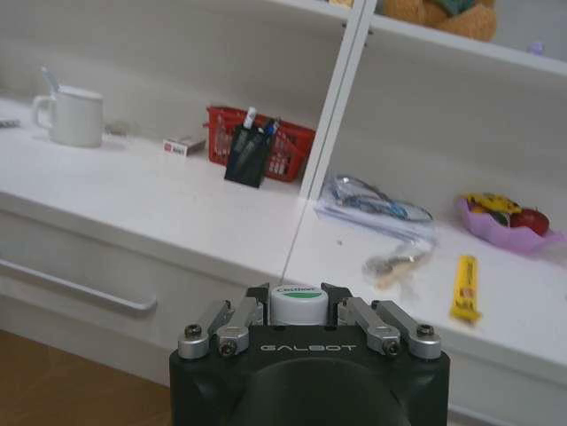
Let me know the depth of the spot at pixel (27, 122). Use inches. Depth: 28.2 inches.
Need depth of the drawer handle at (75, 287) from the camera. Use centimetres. It's about 40.0 centimetres away.
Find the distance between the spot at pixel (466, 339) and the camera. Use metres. Somewhere near 0.372 metres.
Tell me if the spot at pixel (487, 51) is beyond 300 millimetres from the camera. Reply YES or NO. YES.
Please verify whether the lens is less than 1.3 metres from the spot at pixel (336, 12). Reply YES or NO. YES.
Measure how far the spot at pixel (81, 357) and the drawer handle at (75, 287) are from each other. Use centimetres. Somewhere around 83.8 centimetres.
